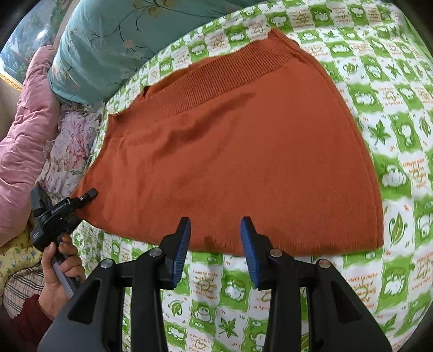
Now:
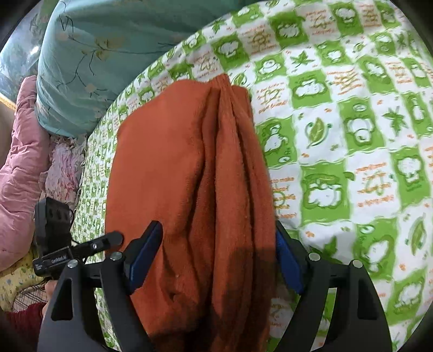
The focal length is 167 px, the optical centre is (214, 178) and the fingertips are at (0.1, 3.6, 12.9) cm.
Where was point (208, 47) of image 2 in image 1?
[263, 17]
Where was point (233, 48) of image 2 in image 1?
[282, 21]
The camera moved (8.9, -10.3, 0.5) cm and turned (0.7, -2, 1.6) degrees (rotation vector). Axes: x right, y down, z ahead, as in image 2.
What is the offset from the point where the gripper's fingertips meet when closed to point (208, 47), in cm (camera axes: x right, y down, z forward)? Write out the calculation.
Match in image 1: (263, 17)
Lens distortion: too large to triangulate
Depth ≈ 16.8 cm
Right of the camera ≈ -0.8 cm
Down from the camera ≈ -17.0 cm
From the fingertips = (right, down, depth) − fingertips = (-0.8, -17.0, 16.8) − (0.1, 3.6, 12.9) = (-0.9, -20.6, 3.9) cm
Between the fingers? no
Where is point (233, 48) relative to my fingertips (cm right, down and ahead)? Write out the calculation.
Match in image 1: (282, 21)
Lens distortion: too large to triangulate
Depth ≈ 16.0 cm
Right of the camera ≈ 2.3 cm
Down from the camera ≈ -16.2 cm
From the fingertips = (right, down, depth) − fingertips = (2.3, -16.2, 16.0) − (0.1, 3.6, 12.9) = (2.2, -19.8, 3.1) cm
Between the fingers? no
